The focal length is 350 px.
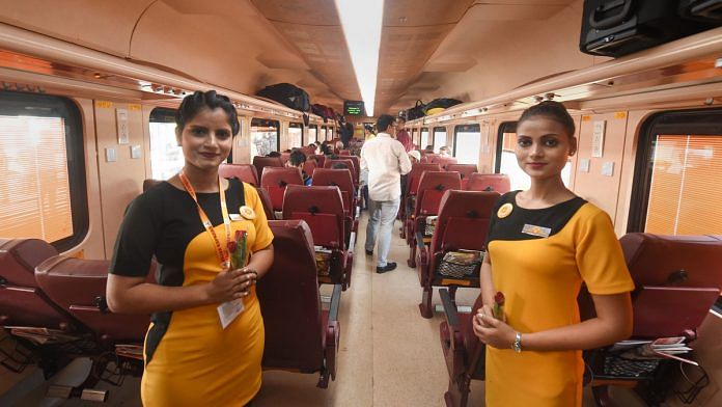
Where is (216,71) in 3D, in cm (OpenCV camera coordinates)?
(-244, -223, 598)

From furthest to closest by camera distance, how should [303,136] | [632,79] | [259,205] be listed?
[303,136] > [632,79] > [259,205]

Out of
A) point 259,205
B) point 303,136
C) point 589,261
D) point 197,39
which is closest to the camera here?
point 589,261

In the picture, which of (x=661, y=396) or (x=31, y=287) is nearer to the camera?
(x=31, y=287)

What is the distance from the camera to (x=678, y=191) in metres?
2.74

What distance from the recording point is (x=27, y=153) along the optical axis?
2.93 meters

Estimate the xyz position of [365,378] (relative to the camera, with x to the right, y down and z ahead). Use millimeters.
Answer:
(36, 1356, 2754)

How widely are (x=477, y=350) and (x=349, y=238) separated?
2.82m

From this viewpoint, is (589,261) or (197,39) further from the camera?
(197,39)

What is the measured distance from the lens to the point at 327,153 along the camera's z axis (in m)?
11.3

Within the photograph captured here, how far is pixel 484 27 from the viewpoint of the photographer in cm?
476

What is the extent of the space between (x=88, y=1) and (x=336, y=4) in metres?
2.13

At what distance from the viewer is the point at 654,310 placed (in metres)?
1.77

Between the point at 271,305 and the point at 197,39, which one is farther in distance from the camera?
the point at 197,39

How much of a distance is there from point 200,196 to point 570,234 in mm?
1329

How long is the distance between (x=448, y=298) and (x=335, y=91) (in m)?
10.6

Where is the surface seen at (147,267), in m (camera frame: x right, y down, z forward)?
(-0.74, 0.22, 1.23)

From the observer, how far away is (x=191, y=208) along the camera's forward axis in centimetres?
131

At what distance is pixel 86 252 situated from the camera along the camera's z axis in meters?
3.51

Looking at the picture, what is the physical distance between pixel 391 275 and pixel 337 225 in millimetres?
1582

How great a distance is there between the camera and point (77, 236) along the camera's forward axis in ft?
11.4

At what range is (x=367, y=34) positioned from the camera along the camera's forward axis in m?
4.16

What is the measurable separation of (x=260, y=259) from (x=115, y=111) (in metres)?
3.28
